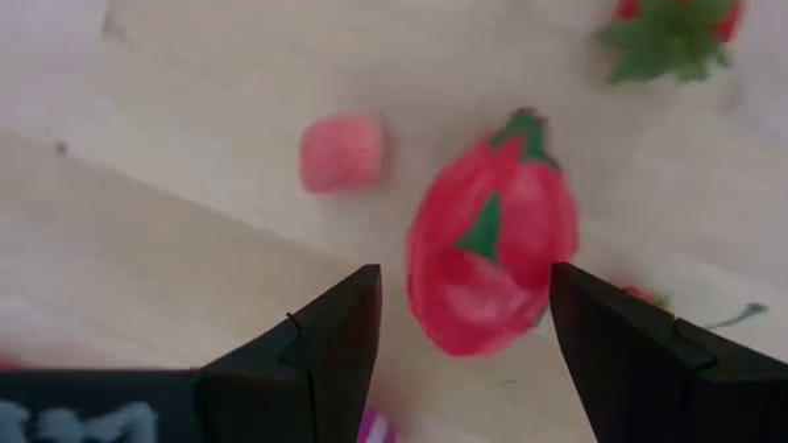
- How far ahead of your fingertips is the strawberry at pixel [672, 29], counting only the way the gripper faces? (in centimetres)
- Approximately 3.1 cm.
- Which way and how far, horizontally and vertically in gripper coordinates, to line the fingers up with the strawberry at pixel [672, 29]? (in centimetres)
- Right 5.8 cm, up 6.1 cm.
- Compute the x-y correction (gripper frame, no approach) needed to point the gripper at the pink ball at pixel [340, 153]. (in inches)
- Left 1.4 in, up 1.0 in.
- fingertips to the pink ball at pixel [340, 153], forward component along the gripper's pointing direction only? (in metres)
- Approximately 0.036 m.
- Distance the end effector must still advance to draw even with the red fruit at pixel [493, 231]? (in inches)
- Approximately 0.3 in.
